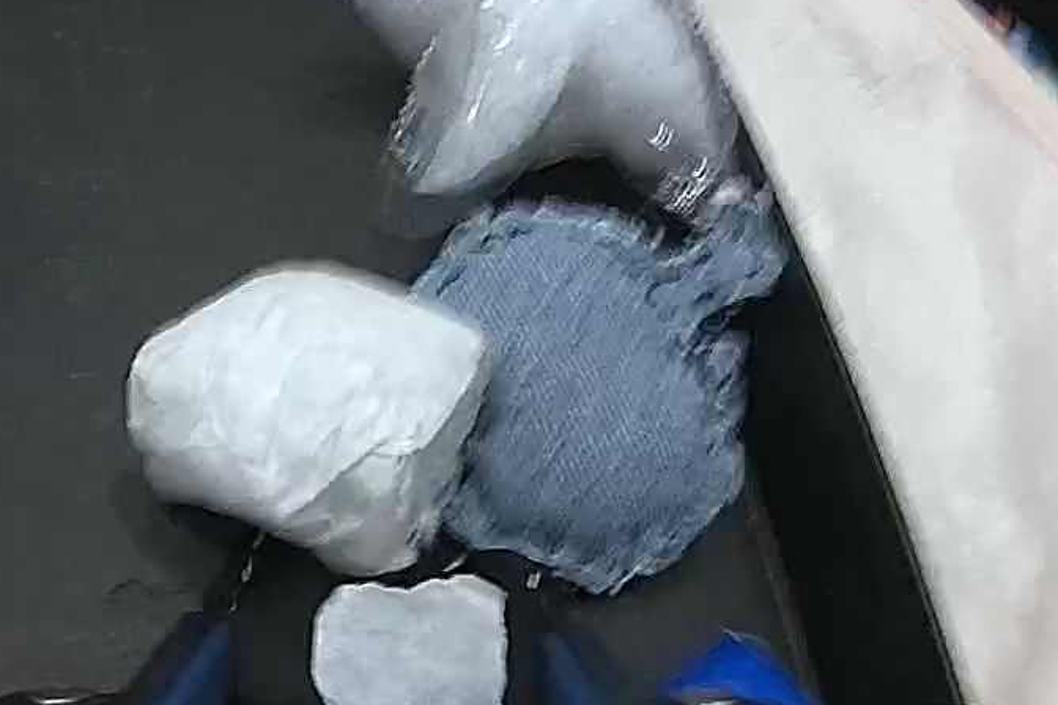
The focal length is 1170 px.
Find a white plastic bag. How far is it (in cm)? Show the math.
Position in the image: (306, 406)
Opposite edges: (152, 336), (457, 466)
Apparent size = √((457 - 152)² + (466 - 336)²) = 332 px
Actual size ≈ 4.6 cm
Distance = focal length × actual size / apparent size = 1170 × 4.6 / 332 = 16.2 cm
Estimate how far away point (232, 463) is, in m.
0.153
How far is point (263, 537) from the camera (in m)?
0.161
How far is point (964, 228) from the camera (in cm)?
23.2
